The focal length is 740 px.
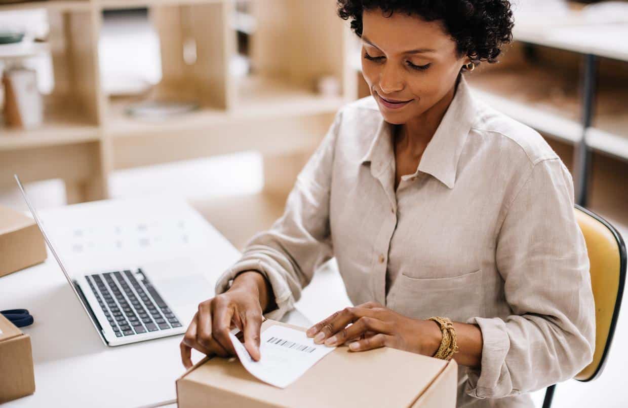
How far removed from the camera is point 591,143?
332 centimetres

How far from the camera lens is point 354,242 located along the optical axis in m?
1.38

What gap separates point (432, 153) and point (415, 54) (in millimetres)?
187

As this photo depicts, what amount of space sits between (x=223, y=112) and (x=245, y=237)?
58cm

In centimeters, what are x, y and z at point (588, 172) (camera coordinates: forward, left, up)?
(346, -128, 15)

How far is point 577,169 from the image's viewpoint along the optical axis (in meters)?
3.47

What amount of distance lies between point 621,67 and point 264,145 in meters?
2.19

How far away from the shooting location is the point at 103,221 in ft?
5.88

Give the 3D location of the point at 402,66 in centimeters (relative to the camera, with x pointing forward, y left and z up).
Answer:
(117, -14, 22)

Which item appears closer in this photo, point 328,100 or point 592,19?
point 328,100

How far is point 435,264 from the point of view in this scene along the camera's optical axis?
1.25 meters

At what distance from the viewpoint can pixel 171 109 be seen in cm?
287

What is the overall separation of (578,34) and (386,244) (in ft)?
8.31

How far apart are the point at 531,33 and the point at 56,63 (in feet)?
6.98

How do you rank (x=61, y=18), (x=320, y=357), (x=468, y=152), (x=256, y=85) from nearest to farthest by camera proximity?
(x=320, y=357)
(x=468, y=152)
(x=61, y=18)
(x=256, y=85)

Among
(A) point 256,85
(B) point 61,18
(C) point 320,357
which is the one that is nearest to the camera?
(C) point 320,357

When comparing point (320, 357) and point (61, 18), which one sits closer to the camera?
point (320, 357)

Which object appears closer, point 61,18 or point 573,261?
point 573,261

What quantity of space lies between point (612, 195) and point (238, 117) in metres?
2.05

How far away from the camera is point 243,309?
1155mm

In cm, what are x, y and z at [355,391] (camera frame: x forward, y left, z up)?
(90, -5, -23)

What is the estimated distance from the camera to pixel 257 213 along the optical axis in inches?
134

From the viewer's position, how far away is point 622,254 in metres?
1.26
